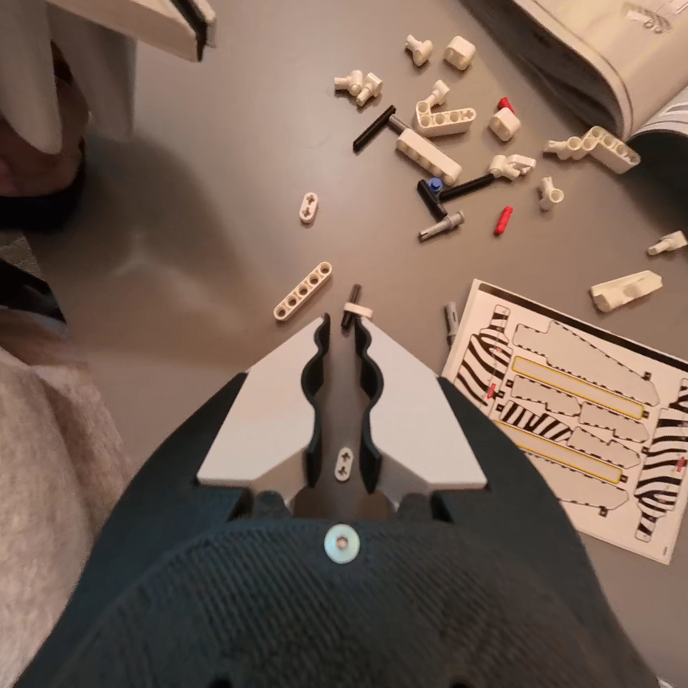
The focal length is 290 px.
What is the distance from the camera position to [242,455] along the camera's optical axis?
6.9cm

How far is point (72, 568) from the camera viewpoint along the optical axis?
12.3 centimetres

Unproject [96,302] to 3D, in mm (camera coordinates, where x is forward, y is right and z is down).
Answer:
(155, -133, -22)

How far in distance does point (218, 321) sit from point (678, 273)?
0.835 ft

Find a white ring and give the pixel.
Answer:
(353, 306)

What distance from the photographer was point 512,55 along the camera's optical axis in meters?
0.166

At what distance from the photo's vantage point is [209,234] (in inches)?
6.24

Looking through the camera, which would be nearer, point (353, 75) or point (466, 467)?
point (466, 467)

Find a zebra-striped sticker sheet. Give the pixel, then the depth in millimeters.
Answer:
[581, 420], 152 millimeters

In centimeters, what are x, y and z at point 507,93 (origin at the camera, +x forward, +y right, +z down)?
(16.5, 9.3, -14.3)

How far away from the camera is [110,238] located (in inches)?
6.20

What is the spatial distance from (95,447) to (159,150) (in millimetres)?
163

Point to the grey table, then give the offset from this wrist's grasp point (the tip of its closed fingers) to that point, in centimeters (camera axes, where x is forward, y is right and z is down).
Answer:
(223, 223), offset (0.6, -6.6, -5.2)

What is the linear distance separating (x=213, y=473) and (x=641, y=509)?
0.211 metres

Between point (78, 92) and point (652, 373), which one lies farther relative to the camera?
point (652, 373)

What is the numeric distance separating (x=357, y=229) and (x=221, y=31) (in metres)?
0.139

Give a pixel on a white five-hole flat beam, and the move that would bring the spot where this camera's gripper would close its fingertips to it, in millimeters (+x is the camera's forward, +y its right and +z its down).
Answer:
[303, 290], offset (3, -22, -15)

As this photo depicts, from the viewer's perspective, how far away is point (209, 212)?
0.159m

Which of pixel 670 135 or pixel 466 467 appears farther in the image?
pixel 670 135

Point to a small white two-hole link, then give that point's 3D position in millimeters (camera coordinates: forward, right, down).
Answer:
(343,462), at (151, 0, 62)

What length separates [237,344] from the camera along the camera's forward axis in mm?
155

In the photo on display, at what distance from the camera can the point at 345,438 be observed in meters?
0.153
